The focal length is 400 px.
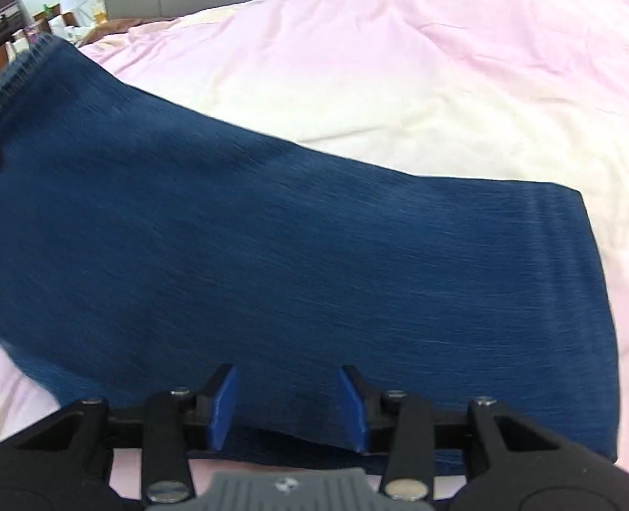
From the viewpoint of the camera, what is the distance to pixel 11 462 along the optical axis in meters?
0.050

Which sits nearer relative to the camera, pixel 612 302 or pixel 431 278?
pixel 431 278

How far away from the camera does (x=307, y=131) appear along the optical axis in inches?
15.13

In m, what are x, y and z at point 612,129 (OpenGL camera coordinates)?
(0.304, 0.132, -0.316)

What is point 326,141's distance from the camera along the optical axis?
370 mm

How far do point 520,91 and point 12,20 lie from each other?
2.007 m

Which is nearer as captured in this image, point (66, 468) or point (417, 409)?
point (66, 468)

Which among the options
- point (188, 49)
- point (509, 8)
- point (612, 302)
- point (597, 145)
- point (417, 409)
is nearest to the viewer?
point (417, 409)

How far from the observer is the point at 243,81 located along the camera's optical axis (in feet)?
1.577

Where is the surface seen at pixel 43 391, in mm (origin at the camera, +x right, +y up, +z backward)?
(-219, -108, -261)

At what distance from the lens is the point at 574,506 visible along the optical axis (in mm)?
46

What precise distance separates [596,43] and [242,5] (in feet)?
2.457

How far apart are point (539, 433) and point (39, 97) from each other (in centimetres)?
27.8

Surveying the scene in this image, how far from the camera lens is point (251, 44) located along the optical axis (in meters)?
0.552

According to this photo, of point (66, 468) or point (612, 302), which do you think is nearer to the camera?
point (66, 468)

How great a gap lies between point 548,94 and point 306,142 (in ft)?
0.882

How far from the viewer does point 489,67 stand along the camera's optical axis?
40.7 cm

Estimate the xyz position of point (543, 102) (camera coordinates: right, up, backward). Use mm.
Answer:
(239, 161, -353)

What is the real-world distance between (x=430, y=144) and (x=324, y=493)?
0.333 meters

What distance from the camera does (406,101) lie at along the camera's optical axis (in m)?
0.389

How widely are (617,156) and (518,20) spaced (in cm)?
25.5

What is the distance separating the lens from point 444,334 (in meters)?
0.174

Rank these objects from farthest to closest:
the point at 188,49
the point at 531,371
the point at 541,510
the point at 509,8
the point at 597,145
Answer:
the point at 188,49 → the point at 509,8 → the point at 597,145 → the point at 531,371 → the point at 541,510
